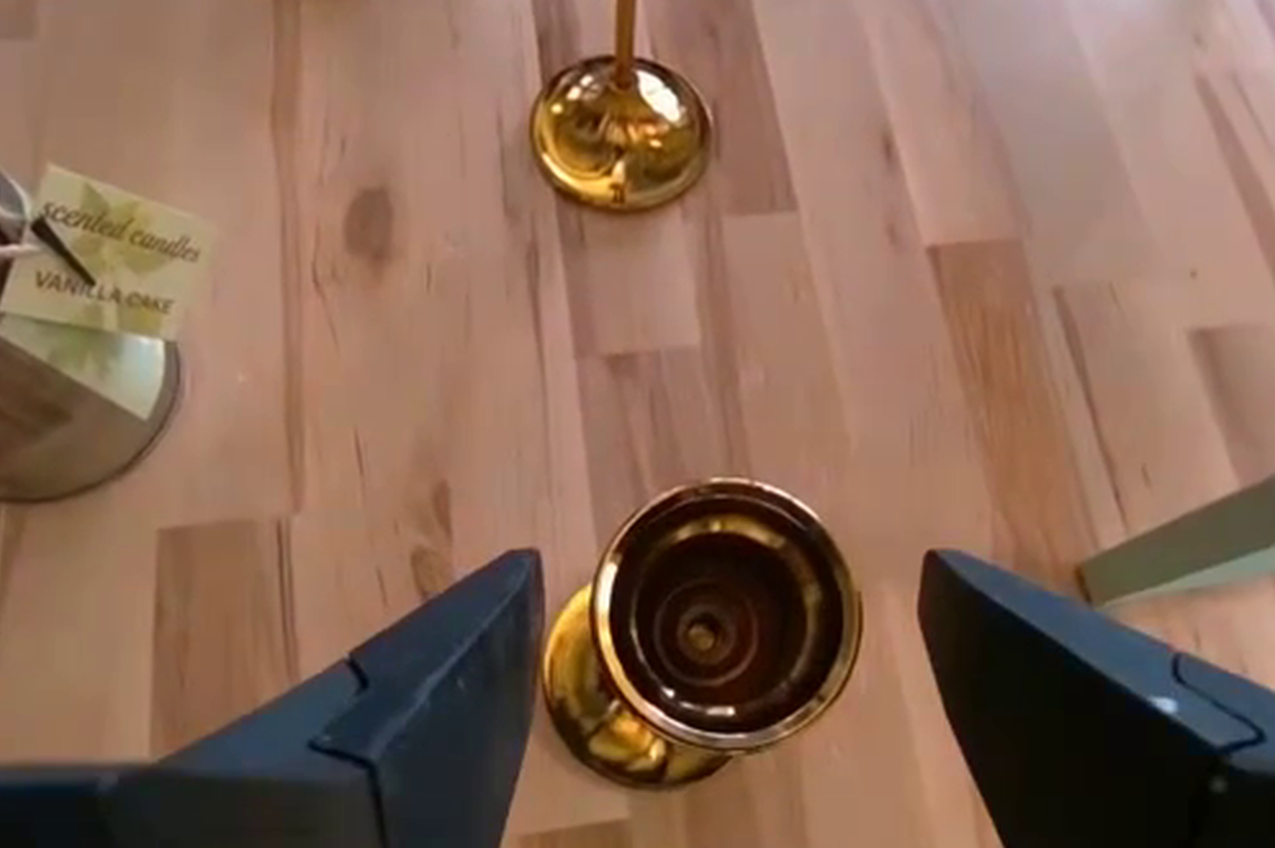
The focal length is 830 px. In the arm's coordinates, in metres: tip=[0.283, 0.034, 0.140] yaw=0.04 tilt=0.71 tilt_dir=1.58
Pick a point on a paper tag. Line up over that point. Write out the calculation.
Paper tag: at (101, 253)
Going straight down, the gripper lands at: (690, 669)
Error right in the picture ≈ -0.148 m
Error up in the picture ≈ 0.092 m
Picture right, in the arm's axes = (cos(yaw), sin(yaw)) = (cos(0.04), sin(0.04)) = (0.999, 0.040)
Picture up, in the arm's axes = (-sin(yaw), cos(yaw)) = (-0.040, 0.999)
Move = error right × picture right + error up × picture up = -0.148 × (0.999, 0.040) + 0.092 × (-0.040, 0.999) = (-0.152, 0.086) m
Target = tip + move = (0.283, 0.034) + (-0.152, 0.086) = (0.131, 0.120) m
Distance to move = √((-0.152)² + 0.086²) = 0.175 m
Lined up before the move (within 0.02 m)? 0.175 ≥ 0.02, so no
